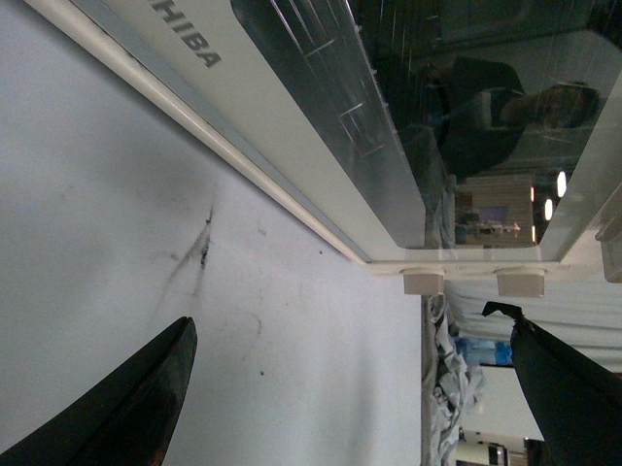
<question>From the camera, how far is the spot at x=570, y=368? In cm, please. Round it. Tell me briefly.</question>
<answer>From the viewpoint of this photo, the spot at x=570, y=368 is 8 cm away.</answer>
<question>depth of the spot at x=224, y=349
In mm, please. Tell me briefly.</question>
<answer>From where the picture was taken, the spot at x=224, y=349 is about 195 mm away.</answer>
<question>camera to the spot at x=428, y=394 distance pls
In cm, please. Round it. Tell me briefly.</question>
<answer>From the viewpoint of this photo, the spot at x=428, y=394 is 90 cm away.</answer>
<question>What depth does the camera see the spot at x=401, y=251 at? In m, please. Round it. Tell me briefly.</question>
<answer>The camera sees the spot at x=401, y=251 at a depth of 0.29 m.</answer>
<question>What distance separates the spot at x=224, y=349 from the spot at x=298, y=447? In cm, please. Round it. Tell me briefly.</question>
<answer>The spot at x=224, y=349 and the spot at x=298, y=447 sit about 12 cm from each other.</answer>
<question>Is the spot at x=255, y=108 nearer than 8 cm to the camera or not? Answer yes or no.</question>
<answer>No</answer>
